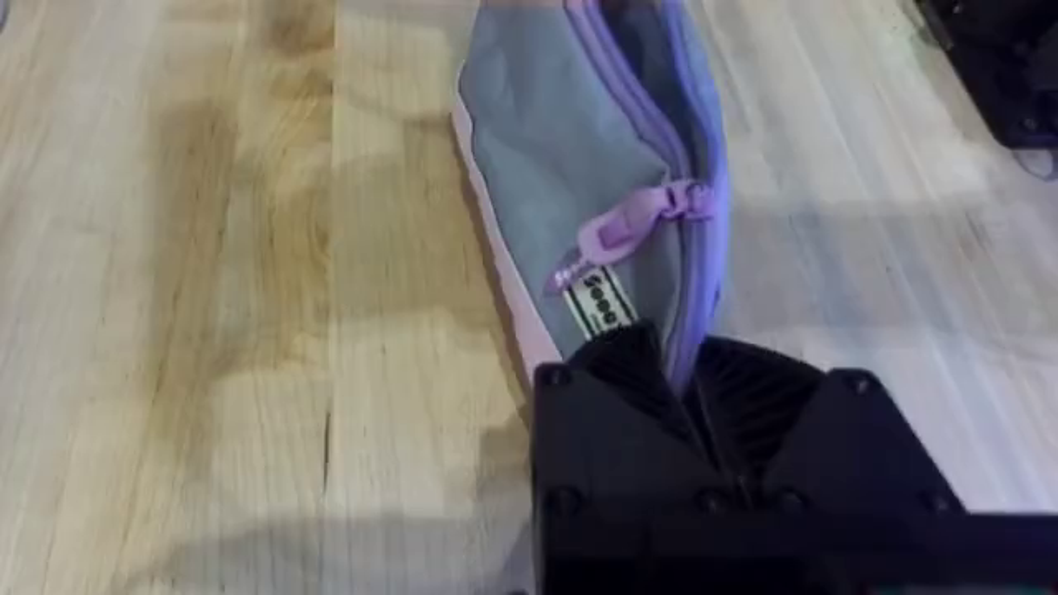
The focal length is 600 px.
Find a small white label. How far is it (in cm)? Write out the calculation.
Pixel: (597, 298)
Edge pixels: (574, 316), (622, 291)
Size in the image = √((622 - 574)² + (316 - 291)²) = 54 px
Actual size ≈ 1.8 cm
Depth = focal length × actual size / size in the image = 600 × 1.8 / 54 = 20.0 cm
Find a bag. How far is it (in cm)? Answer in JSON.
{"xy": [589, 131], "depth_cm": 20.3}
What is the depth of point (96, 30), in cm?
31.9
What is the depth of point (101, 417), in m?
0.230
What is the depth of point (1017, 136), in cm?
35.5
